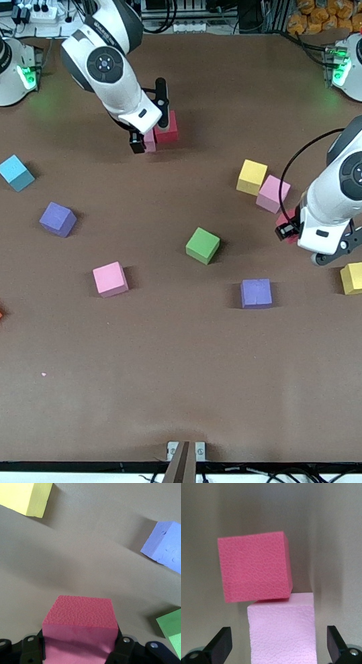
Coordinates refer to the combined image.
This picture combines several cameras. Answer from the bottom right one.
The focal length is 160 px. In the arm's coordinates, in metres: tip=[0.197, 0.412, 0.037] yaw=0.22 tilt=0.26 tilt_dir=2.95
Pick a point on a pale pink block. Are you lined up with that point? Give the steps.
Pale pink block: at (282, 636)
Where the gripper would land: (279, 629)
Offset right in the image ≈ 0.009 m
Offset up in the image ≈ 0.002 m
Image right, in the arm's axes = (cos(yaw), sin(yaw)) = (cos(0.22), sin(0.22)) = (0.976, 0.218)
Image up, in the arm's axes = (-sin(yaw), cos(yaw)) = (-0.218, 0.976)
Move = offset right * image right + offset up * image up = 0.009 * (0.976, 0.218) + 0.002 * (-0.218, 0.976) = (0.008, 0.004) m
Goal = tip + move = (0.197, 0.412) + (0.008, 0.004) = (0.205, 0.416) m
Distance to move = sqrt(0.008^2 + 0.004^2) = 0.009 m
Lined up (within 0.02 m)? 0.009 < 0.02, so yes
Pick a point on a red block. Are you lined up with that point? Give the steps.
Red block: at (255, 566)
Where the gripper would land: (279, 629)
Offset right in the image ≈ -0.016 m
Offset up in the image ≈ 0.063 m
Image right, in the arm's axes = (cos(yaw), sin(yaw)) = (cos(0.22), sin(0.22)) = (0.976, 0.218)
Image up, in the arm's axes = (-sin(yaw), cos(yaw)) = (-0.218, 0.976)
Move = offset right * image right + offset up * image up = -0.016 * (0.976, 0.218) + 0.063 * (-0.218, 0.976) = (-0.029, 0.058) m
Goal = tip + move = (0.197, 0.412) + (-0.029, 0.058) = (0.168, 0.470) m
Distance to move = sqrt((-0.029)^2 + 0.058^2) = 0.065 m
Lined up (within 0.02 m)? 0.065 >= 0.02, so no
